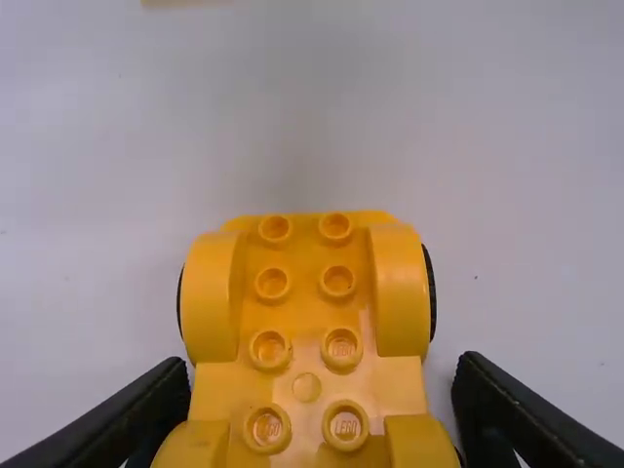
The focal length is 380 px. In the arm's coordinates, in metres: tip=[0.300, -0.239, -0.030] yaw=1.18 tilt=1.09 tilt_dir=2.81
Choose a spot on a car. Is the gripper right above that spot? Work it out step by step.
Car: at (304, 327)
Spot straight below the gripper: (322, 375)
Offset right in the image ≈ -0.002 m
Offset up in the image ≈ 0.005 m
Image right, in the arm's axes = (cos(yaw), sin(yaw)) = (cos(1.18), sin(1.18)) = (0.381, 0.925)
Image up, in the arm's axes = (-sin(yaw), cos(yaw)) = (-0.925, 0.381)
Move = offset right × image right + offset up × image up = -0.002 × (0.381, 0.925) + 0.005 × (-0.925, 0.381) = (-0.005, 0.000) m
Target = tip + move = (0.300, -0.239) + (-0.005, 0.000) = (0.295, -0.239) m
Length of the move = √((-0.005)² + 0.000²) = 0.005 m
Lined up (within 0.02 m)? 0.005 < 0.02, so yes
